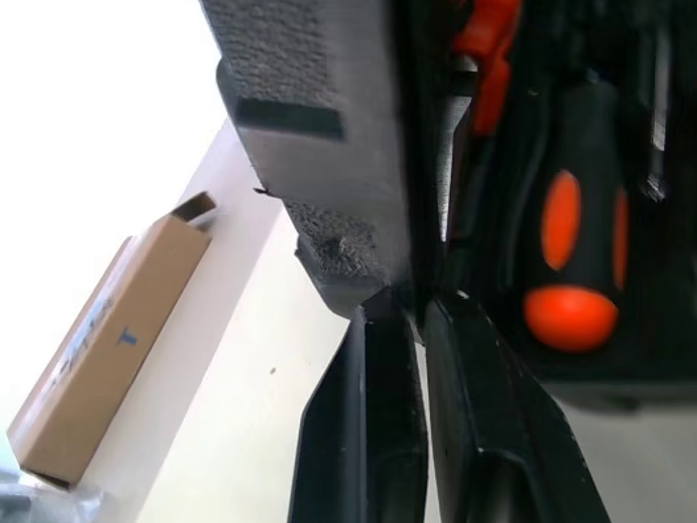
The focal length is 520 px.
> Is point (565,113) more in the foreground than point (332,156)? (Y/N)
N
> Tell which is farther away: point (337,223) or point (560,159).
Looks like point (560,159).
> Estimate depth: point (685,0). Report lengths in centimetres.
That's 13.0 cm.
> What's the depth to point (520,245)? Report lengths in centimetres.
Its depth is about 11.3 cm.
